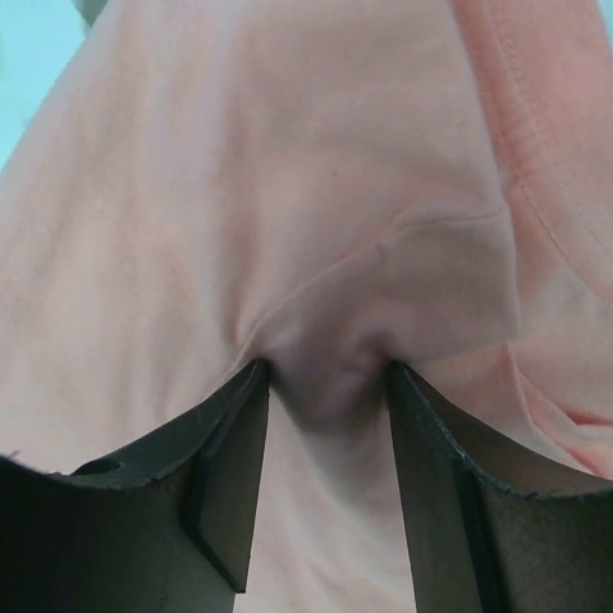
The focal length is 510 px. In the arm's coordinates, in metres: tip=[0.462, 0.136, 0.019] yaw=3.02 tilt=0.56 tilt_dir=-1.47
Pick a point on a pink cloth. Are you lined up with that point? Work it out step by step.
Pink cloth: pixel (330, 187)
Where the gripper would land: (326, 374)
Offset right in the image ≈ 0.002 m
Offset up in the image ≈ 0.054 m
Image right, in the arm's axes = (cos(yaw), sin(yaw)) = (cos(3.02), sin(3.02)) = (-0.993, 0.121)
Image up, in the arm's axes = (-sin(yaw), cos(yaw)) = (-0.121, -0.993)
Move = offset right · image right + offset up · image up = 0.002 · (-0.993, 0.121) + 0.054 · (-0.121, -0.993) = (-0.009, -0.053) m
Goal = tip + move = (0.462, 0.136) + (-0.009, -0.053) = (0.453, 0.083) m
Distance to move = √((-0.009)² + (-0.053)²) = 0.054 m
Lined up (within 0.02 m)? 0.054 ≥ 0.02, so no
